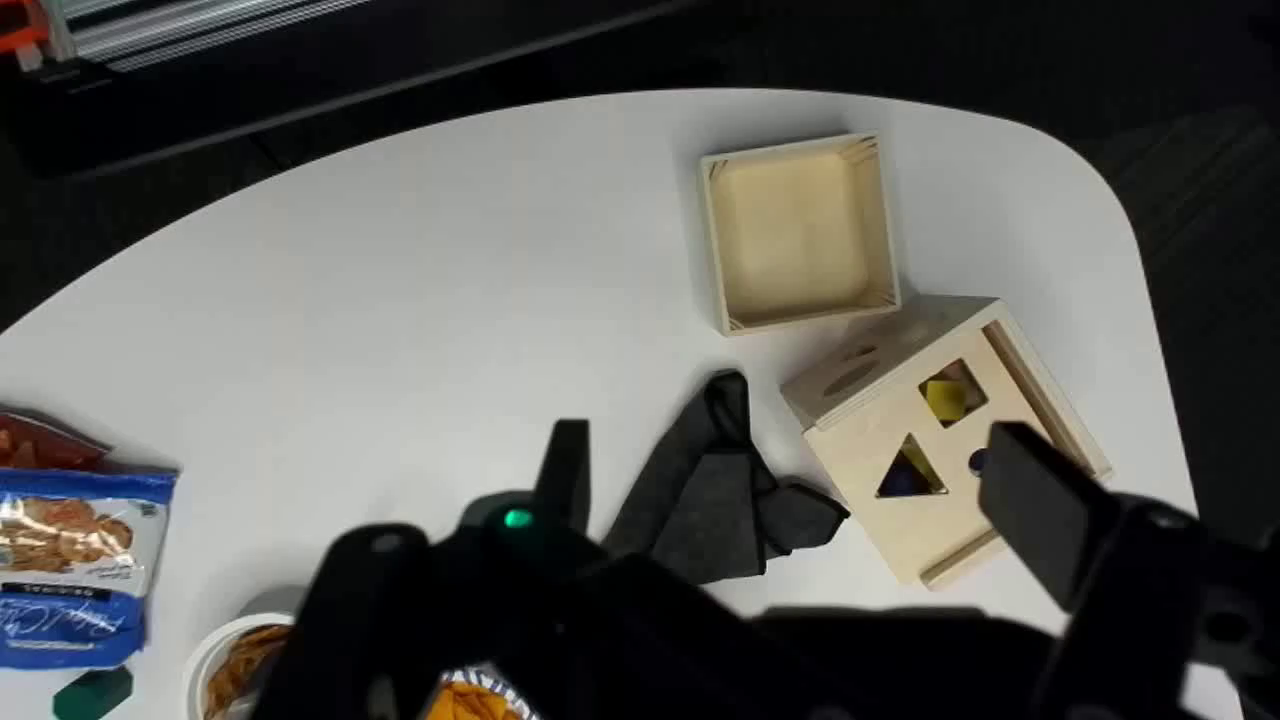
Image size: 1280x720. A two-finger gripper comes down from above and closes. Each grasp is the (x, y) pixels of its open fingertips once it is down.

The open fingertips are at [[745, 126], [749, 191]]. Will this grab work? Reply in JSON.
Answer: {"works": true}

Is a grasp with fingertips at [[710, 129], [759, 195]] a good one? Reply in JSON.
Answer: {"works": true}

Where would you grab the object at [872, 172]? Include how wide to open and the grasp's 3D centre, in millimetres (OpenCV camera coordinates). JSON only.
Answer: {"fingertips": [[842, 228], [909, 235]], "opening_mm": 52, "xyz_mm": [178, -102, 567]}

